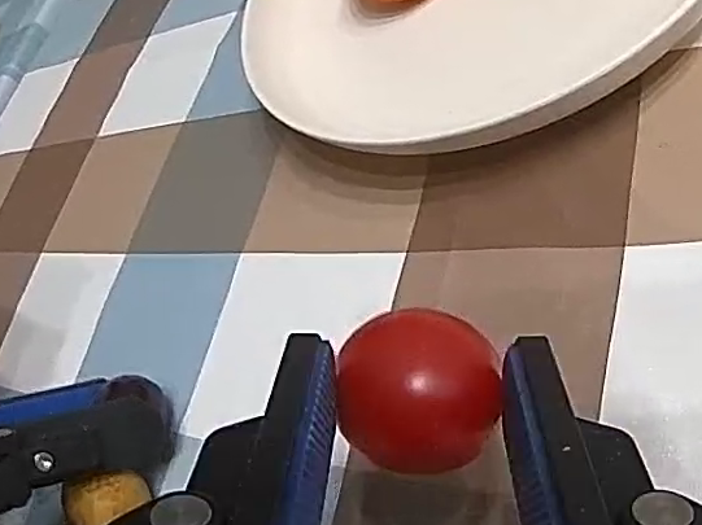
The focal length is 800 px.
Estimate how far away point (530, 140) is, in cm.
23.1
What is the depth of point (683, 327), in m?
0.176
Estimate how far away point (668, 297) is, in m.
0.182
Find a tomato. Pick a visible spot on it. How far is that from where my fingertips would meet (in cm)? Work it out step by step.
Where the fingertips would meet: pixel (420, 391), depth ≈ 12.9 cm
Tomato: pixel (421, 392), depth ≈ 12.1 cm
Ahead = object depth - fingertip depth = 12.1 - 12.9 = -0.8 cm
Right of the fingertips ≈ 0.0 cm
Down from the fingertips ≈ -0.2 cm
Straight-line distance = sqrt(ahead^2 + right^2 + down^2) = sqrt((-0.8)^2 + 0.0^2 + (-0.2)^2) = 0.8 cm
